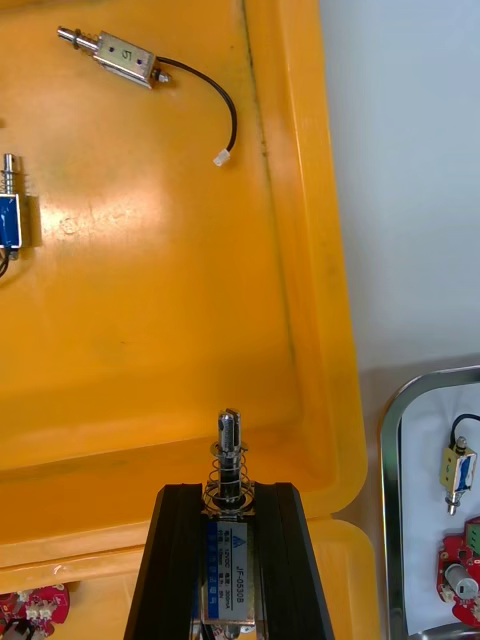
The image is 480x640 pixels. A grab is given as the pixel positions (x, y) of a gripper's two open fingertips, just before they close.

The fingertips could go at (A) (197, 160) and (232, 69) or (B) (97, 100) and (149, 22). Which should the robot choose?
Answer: B

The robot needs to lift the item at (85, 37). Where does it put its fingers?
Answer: [[137, 102], [173, 42]]

